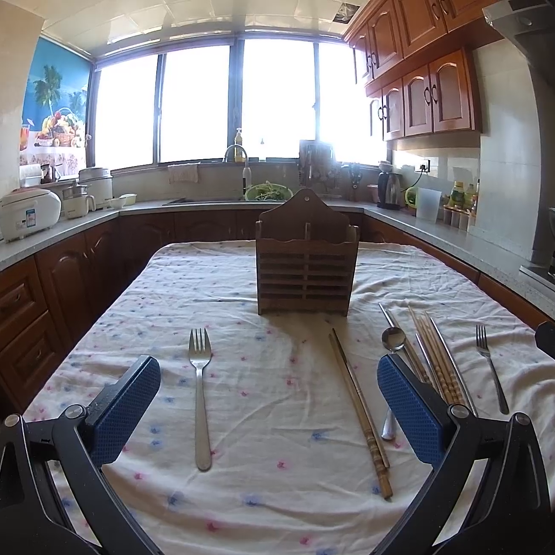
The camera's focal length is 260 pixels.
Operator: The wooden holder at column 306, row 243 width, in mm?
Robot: 145 millimetres
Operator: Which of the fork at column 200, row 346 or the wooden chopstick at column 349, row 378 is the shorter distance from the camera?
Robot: The wooden chopstick
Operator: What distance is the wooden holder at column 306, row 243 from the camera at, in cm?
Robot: 36.1 centimetres
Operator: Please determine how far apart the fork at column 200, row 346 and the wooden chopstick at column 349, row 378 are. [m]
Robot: 0.185 metres
